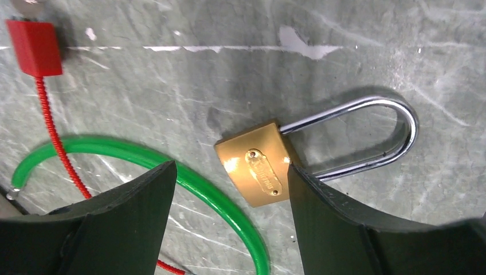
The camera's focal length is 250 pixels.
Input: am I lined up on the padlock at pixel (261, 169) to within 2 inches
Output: Yes
